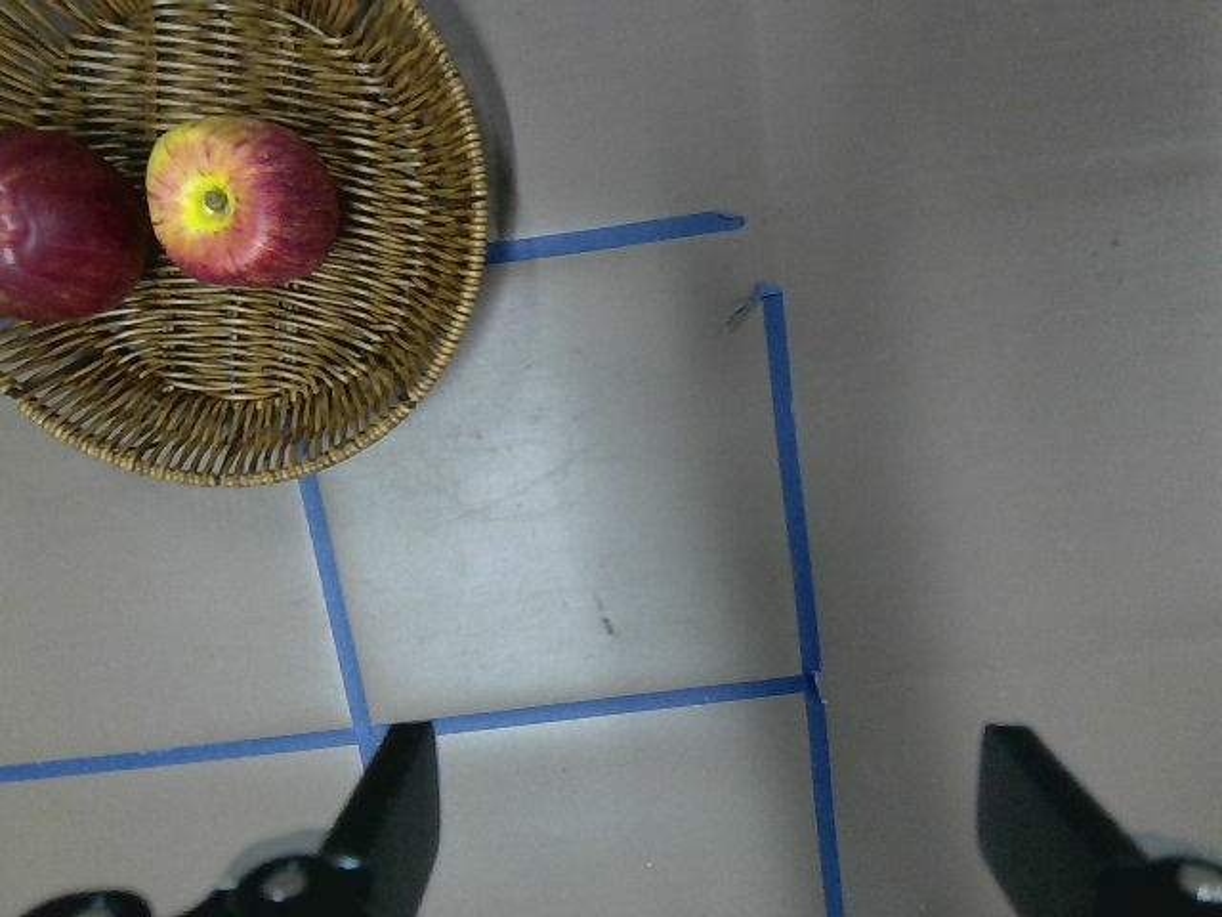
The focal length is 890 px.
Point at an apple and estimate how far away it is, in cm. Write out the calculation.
Pixel: (243, 199)
Edges: (242, 117), (242, 285)
Span in pixels = 285 - 117 = 168 px
Physical span ≈ 6.4 cm
Depth = focal length * physical span / span in pixels = 890 * 6.4 / 168 = 33.9 cm
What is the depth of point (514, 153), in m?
0.405
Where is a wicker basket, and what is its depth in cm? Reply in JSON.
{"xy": [197, 383], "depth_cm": 42.7}
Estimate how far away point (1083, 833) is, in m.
0.107
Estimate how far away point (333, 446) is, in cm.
40.4
